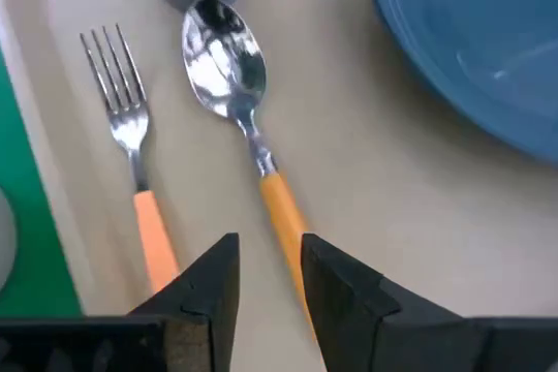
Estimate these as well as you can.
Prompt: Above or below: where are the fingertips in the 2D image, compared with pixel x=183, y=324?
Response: Above

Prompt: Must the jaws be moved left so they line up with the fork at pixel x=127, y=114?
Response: Yes

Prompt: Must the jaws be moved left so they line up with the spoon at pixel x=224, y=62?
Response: Yes

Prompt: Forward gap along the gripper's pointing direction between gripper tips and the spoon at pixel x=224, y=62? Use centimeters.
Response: 11.4 centimeters

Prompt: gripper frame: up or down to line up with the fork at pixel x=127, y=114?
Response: Up

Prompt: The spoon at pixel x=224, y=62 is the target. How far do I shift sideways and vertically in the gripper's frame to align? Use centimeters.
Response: 2.0 centimeters left, 5.8 centimeters up

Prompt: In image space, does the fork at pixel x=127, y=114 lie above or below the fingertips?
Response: Above

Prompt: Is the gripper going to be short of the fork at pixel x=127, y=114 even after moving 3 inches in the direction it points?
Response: Yes

